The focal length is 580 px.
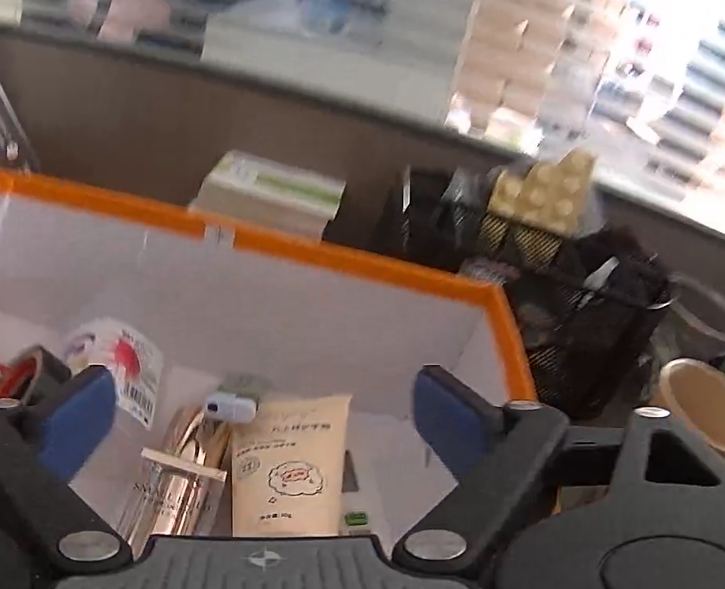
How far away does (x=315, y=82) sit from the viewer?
41.0cm

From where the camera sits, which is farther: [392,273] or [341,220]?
[341,220]

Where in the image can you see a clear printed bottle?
(117,359)

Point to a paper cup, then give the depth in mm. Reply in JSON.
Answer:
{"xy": [702, 405], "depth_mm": 316}

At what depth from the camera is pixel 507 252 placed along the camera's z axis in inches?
15.82

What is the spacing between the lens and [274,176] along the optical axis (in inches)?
16.64

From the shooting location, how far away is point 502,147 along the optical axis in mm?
421

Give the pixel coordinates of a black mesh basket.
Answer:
(543,278)

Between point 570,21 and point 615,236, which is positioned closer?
point 570,21

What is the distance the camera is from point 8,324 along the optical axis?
1.026ft

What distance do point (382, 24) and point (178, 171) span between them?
0.646 ft

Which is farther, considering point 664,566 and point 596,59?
point 596,59

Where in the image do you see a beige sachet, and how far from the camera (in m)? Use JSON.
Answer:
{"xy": [290, 464], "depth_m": 0.245}

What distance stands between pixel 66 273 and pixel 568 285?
297 mm

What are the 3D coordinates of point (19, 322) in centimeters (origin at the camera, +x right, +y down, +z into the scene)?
(-20.7, 2.1, 31.7)

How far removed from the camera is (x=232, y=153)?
43.3 centimetres

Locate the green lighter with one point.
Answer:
[235,396]

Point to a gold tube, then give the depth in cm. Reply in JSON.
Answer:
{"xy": [180, 470], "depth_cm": 23.7}

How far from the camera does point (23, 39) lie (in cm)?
39.1

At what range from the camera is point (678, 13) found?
0.35 metres

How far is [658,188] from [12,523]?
0.48 metres

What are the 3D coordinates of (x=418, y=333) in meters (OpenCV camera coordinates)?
(0.030, 0.021, 0.315)

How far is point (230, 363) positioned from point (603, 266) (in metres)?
0.27
